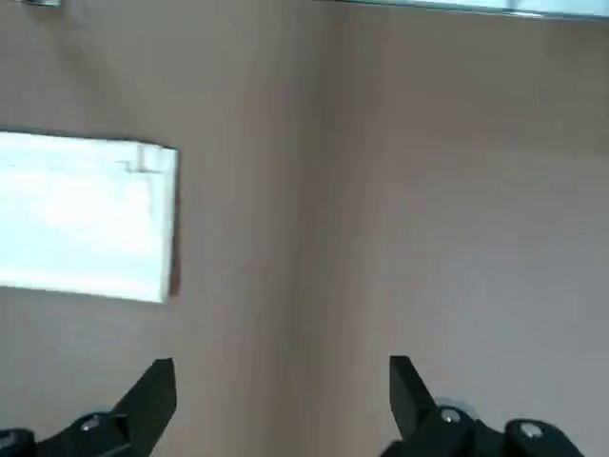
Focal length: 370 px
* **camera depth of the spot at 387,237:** 0.571 metres
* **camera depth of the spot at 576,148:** 0.546 metres
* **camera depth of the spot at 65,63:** 0.575 metres
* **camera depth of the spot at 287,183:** 0.572 metres
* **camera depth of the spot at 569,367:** 0.575 metres
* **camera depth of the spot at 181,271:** 0.594 metres
